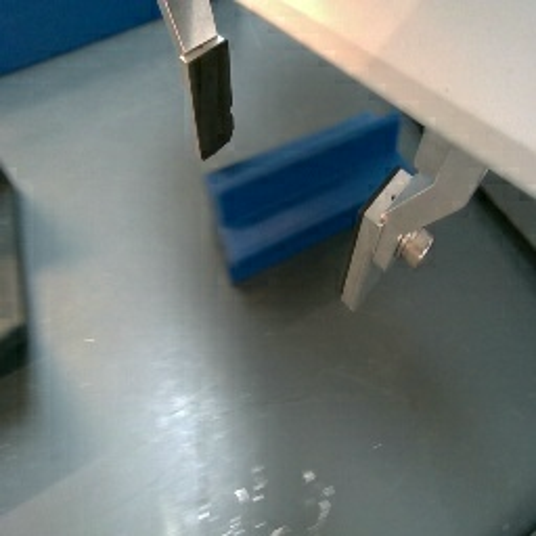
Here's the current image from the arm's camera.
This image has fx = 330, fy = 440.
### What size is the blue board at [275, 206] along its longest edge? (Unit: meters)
0.101 m

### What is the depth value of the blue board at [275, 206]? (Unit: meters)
0.157 m

